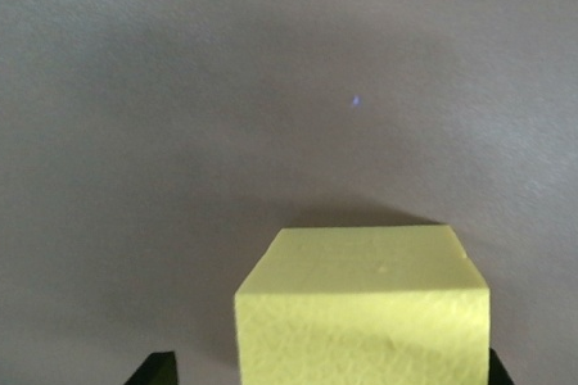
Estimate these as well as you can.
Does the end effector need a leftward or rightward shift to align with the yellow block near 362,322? Right
